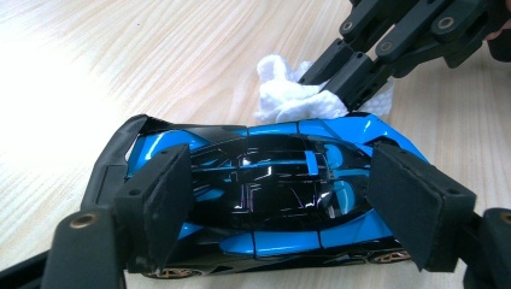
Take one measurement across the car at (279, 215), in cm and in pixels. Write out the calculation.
True size ≈ 5.7 cm
Edge pixels: (272, 124), (283, 268)
Size in pixels = √((283 - 272)² + (268 - 124)²) = 144 px
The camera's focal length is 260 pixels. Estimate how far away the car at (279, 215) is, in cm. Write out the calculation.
Depth = focal length × true size / size in pixels = 260 × 5.7 / 144 = 10.3 cm
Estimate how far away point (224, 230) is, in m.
0.087
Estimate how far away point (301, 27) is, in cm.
22.5
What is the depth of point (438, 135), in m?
0.152
